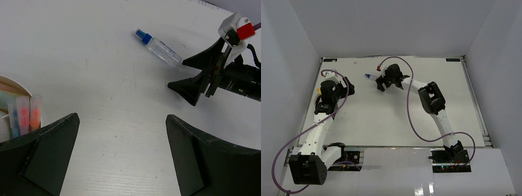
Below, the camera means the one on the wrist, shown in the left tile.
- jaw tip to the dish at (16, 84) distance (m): 0.164
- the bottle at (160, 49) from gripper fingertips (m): 0.289
